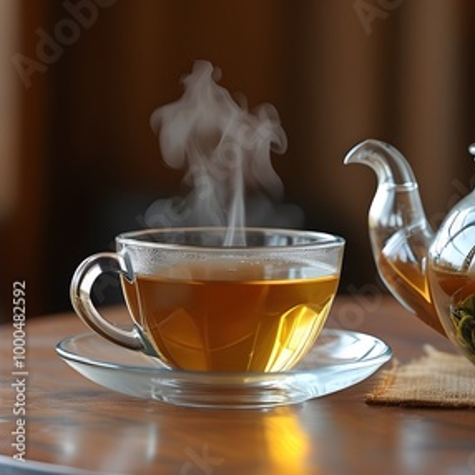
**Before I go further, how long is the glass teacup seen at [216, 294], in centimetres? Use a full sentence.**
The real-world length of the glass teacup seen at [216, 294] comes to approximately 11.6cm.

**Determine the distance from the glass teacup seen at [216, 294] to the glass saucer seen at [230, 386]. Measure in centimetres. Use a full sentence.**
Between the glass teacup seen at [216, 294] and the glass saucer seen at [230, 386], the distance is 4.0cm.

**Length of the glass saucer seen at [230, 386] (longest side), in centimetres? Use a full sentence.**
The estimated length of the glass saucer seen at [230, 386] is 13.6cm.

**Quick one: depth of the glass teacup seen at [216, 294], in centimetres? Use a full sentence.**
The glass teacup seen at [216, 294] sits 85.1cm from the camera.

